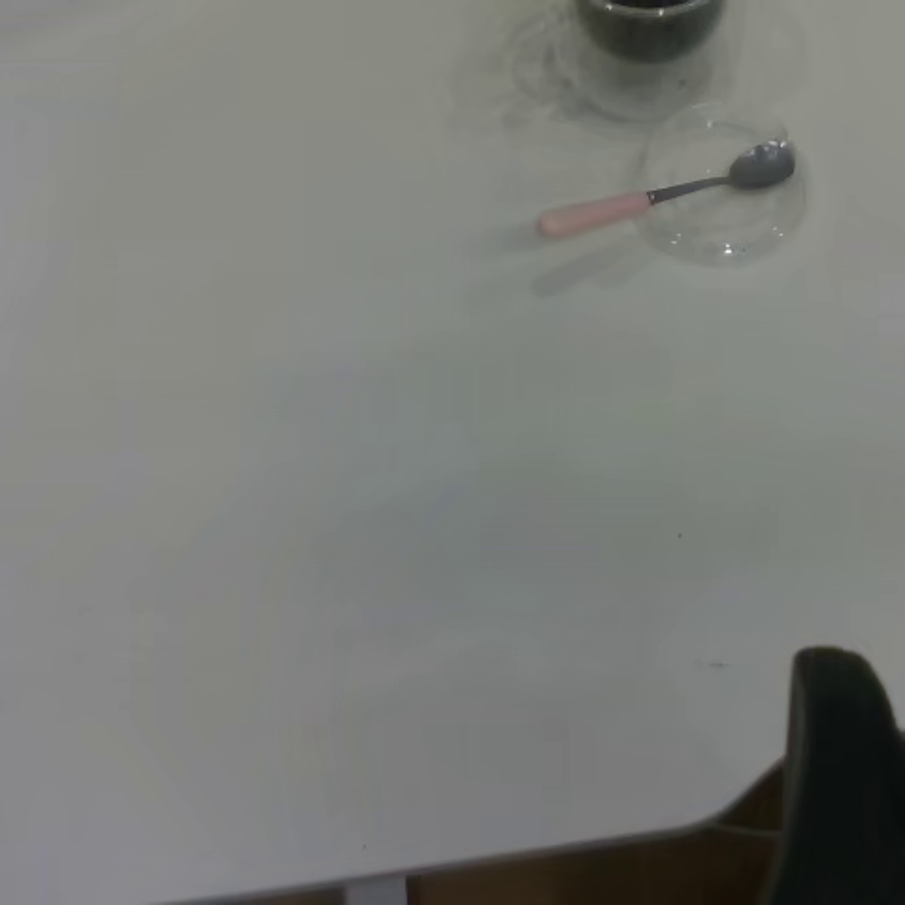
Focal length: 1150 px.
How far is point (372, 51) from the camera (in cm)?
61.7
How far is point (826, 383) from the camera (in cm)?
52.5
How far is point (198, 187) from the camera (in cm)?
58.1
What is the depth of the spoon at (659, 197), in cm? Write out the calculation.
Physical size ≈ 13.0 cm
Edge pixels: (544, 234), (794, 156)
Size in pixels = √((794 − 544)² + (234 − 156)²) = 262 px
Depth = focal length × physical size / size in pixels = 1150 × 13.0 / 262 = 57.1 cm
